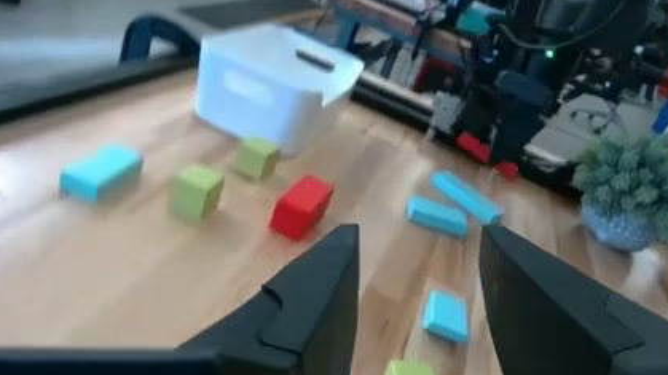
In a photo editor, should I drag the small teal block seen at (432, 214) right or left to bring it horizontally closer to the red block seen at (302, 205)? Answer in JSON.
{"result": "left"}
If you cut the photo vertically between the red block seen at (302, 205) and the yellow-green cube seen at (195, 193), would the yellow-green cube seen at (195, 193) be on the left-hand piece? Answer in JSON.
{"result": "yes"}
A cursor meant for the yellow-green cube seen at (195, 193) was placed on the small teal block seen at (432, 214) by mistake. Which direction, as seen in this photo, corrects it: right or left? Answer in JSON.
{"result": "left"}
